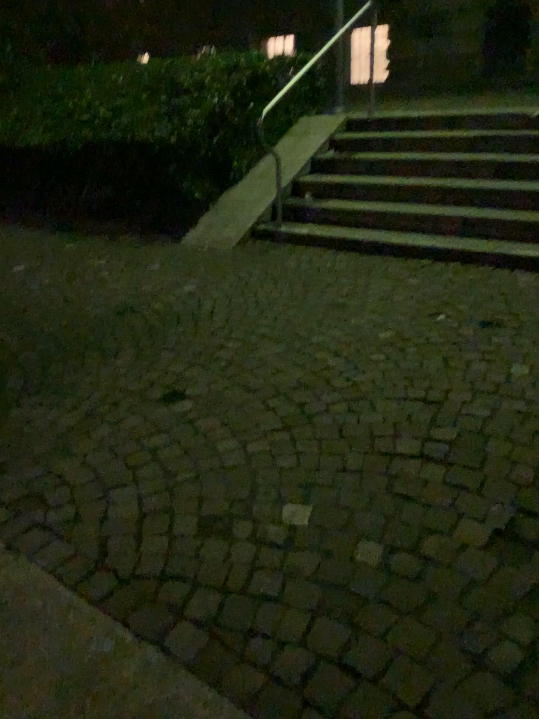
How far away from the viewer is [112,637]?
4.72ft

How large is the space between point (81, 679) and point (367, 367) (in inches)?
70.5

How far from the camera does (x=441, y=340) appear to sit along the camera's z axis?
2.99m

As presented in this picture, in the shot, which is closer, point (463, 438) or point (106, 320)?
point (463, 438)

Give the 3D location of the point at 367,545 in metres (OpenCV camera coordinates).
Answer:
(0.29, 0.55, 1.71)

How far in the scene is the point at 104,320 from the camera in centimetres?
360

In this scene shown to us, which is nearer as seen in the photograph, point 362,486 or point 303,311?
point 362,486

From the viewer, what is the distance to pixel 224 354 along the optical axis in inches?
117

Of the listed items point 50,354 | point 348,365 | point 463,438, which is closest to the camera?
point 463,438

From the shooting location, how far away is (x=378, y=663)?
134 centimetres

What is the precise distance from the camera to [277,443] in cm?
222

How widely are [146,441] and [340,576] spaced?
1.00 metres

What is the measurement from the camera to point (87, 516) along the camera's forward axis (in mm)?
1858

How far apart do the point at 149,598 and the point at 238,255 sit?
3472 millimetres

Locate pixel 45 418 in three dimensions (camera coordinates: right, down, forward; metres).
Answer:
(-0.94, 0.28, 2.50)

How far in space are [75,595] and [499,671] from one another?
106cm

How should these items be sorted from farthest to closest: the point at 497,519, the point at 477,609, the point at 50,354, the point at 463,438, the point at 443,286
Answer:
the point at 443,286
the point at 50,354
the point at 463,438
the point at 497,519
the point at 477,609

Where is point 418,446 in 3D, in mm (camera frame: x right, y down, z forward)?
(545, 345, 2156)

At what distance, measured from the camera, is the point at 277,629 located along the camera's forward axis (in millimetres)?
1438

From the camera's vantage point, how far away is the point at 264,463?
210cm

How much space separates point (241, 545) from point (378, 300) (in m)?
2.15

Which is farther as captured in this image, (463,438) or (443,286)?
(443,286)

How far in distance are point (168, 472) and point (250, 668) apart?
0.85m
